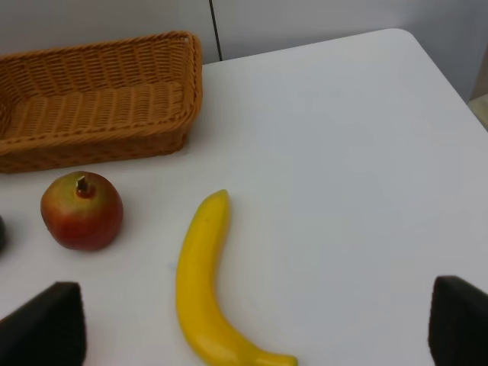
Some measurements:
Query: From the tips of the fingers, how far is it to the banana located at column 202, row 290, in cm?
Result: 27.6 cm
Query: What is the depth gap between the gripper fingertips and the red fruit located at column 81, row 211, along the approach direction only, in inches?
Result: 10.7 in
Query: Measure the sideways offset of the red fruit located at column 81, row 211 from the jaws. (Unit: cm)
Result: Left: 14.7 cm
